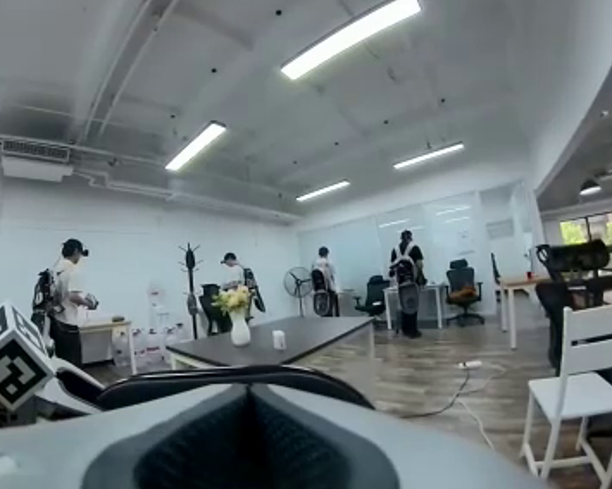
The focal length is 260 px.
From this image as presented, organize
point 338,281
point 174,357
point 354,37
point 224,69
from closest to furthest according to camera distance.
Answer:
point 174,357 < point 354,37 < point 224,69 < point 338,281

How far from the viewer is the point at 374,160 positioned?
5.741 metres

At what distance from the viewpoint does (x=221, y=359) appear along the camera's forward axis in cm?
111.8

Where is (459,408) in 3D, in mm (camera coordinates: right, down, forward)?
(1210, 1203, 1698)

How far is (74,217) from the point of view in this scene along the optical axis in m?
3.119

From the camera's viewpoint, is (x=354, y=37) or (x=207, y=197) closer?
(x=354, y=37)

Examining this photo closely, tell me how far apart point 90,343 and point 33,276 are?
4.398 feet

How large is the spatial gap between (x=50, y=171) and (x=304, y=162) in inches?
196.23

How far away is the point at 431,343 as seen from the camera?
354.4cm

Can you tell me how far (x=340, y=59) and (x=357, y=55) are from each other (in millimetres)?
227

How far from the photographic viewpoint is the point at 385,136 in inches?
195.44

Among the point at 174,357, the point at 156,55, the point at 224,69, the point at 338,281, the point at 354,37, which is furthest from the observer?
the point at 338,281

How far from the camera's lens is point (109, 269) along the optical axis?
11.054 feet

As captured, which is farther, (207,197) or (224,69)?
(207,197)

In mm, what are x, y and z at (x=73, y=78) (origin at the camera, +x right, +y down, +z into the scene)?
(-2627, -2067, 2034)

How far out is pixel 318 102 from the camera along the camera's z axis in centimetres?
388.5

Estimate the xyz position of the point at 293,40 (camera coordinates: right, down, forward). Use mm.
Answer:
(-43, -2354, 2618)

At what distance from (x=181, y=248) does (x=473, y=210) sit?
555.0 cm

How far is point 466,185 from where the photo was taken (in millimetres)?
4828

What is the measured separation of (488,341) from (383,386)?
6.105 ft

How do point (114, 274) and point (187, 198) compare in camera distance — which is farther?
point (187, 198)

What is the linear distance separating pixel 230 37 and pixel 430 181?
14.643 feet

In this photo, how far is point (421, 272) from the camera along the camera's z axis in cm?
446.4
